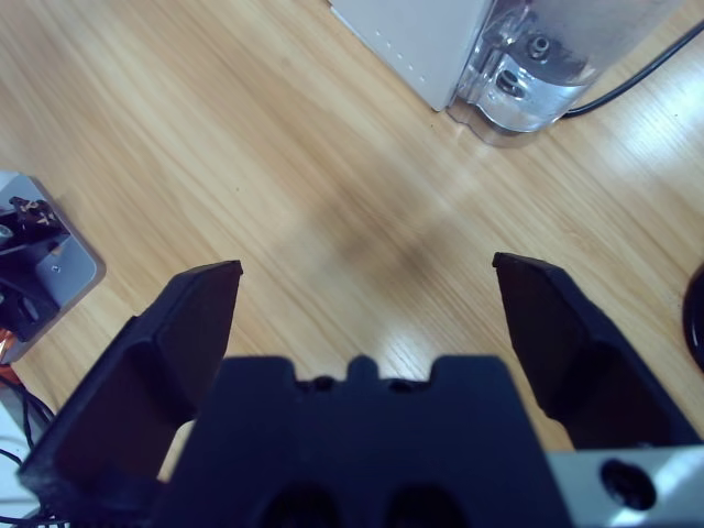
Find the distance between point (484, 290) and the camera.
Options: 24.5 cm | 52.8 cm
24.5 cm

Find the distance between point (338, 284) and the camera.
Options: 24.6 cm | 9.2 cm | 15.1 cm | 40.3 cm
24.6 cm

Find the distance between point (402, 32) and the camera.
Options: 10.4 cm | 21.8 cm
21.8 cm

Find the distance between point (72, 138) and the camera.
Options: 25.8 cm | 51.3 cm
25.8 cm

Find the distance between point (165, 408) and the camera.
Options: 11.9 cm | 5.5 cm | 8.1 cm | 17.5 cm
8.1 cm

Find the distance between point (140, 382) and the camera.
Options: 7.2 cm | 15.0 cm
7.2 cm

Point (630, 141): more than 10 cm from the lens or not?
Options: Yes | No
Yes

